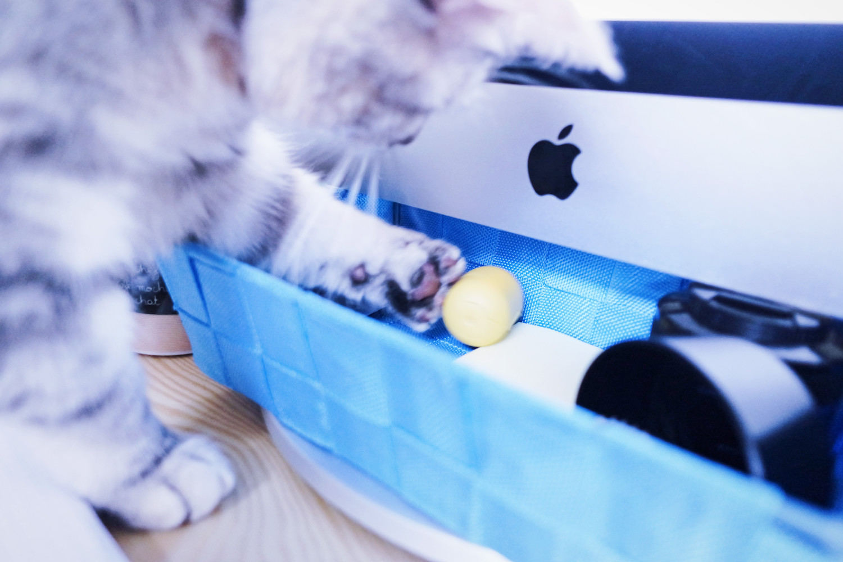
At full length, the black apple logo measures close to 3.8 cm.
